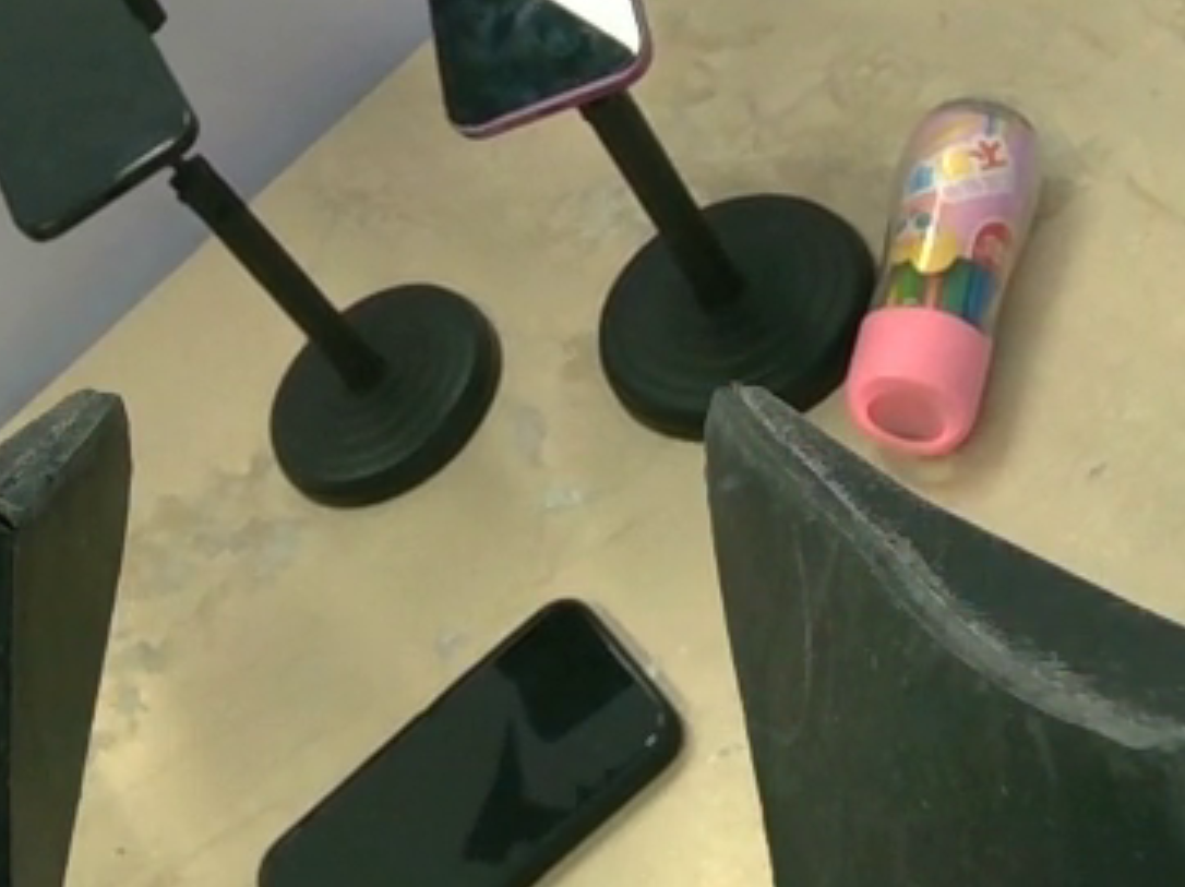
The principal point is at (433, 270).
Operator: Using a camera-centered coordinate system with x right, y down, z forward, where is the pink bottle, in mm?
Robot: 185, -31, 489
Operator: Using the camera axes x right, y down, z forward, what are the x, y, z coordinates of the phone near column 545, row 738 in mm?
Robot: 37, 155, 469
